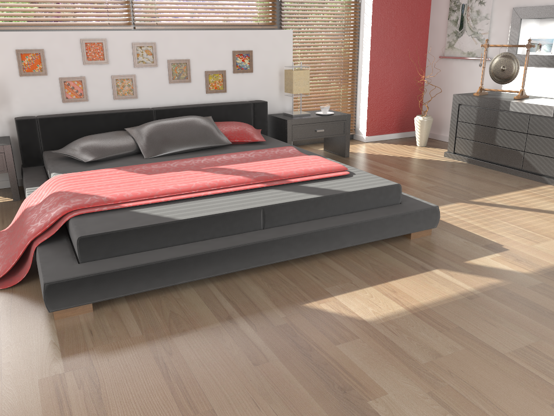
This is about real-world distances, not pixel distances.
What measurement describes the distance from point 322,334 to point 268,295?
1.32ft

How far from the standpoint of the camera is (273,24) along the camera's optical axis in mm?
5151

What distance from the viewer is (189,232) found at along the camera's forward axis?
8.30 ft

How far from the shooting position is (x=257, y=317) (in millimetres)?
2228

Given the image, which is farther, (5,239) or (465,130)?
(465,130)

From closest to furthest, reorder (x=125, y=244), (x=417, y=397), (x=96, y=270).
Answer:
1. (x=417, y=397)
2. (x=96, y=270)
3. (x=125, y=244)

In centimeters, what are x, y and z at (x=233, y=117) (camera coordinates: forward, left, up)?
(474, 40, 82)

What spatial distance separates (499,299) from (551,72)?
311cm

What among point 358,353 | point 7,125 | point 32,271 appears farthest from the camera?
point 7,125

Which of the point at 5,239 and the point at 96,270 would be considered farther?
the point at 5,239

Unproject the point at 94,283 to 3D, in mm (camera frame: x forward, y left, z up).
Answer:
(2220, 789, -326)

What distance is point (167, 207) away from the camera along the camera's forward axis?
269 cm

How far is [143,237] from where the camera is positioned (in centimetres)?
243

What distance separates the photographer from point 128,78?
14.4 feet

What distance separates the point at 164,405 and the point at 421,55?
522 cm

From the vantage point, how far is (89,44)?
418 centimetres

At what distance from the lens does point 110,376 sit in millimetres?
1840

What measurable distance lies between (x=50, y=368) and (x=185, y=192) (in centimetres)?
121

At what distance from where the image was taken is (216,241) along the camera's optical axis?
2.56 meters

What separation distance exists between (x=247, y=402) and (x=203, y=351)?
0.35m

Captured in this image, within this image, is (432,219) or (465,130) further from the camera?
(465,130)

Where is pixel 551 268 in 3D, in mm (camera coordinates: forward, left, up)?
(2680, -1421, -311)

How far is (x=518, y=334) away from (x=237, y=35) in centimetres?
362
